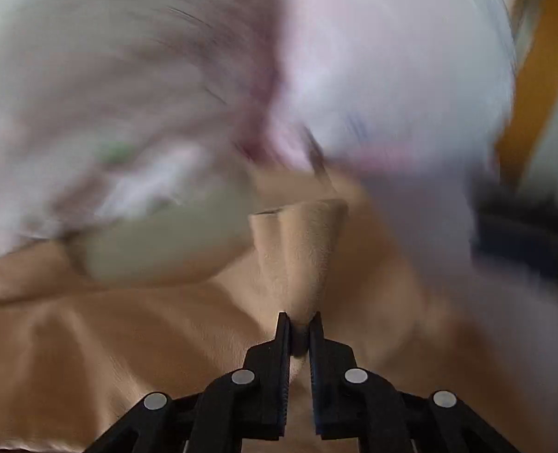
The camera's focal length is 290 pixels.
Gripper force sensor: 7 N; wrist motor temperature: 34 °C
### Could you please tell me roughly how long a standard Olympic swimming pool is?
A standard Olympic swimming pool is 50 metres long.

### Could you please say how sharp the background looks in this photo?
The background is quite blurry.

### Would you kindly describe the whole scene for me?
A black two-fingered gripper is pinching a raised fold of tan fabric. More of the tan fabric lies around it, with blurry whitish and pinkish fabric behind and a dark object off to the right.

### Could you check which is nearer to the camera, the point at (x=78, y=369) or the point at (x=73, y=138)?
The point at (x=78, y=369)

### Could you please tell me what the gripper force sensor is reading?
The gripper force sensor is reading 7 N.

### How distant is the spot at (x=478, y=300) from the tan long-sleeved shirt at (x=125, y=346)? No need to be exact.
Around 34 centimetres

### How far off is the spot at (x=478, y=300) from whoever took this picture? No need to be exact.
Around 25 centimetres

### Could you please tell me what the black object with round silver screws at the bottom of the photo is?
A robotic gripper

